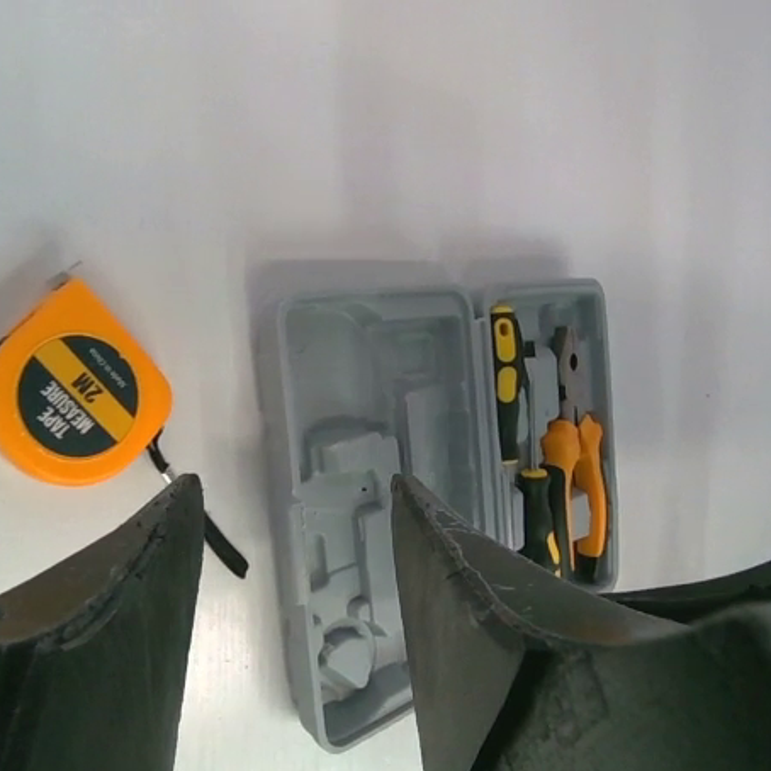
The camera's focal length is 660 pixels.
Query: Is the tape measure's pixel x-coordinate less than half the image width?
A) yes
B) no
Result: A)
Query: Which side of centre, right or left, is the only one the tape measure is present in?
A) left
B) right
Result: A)
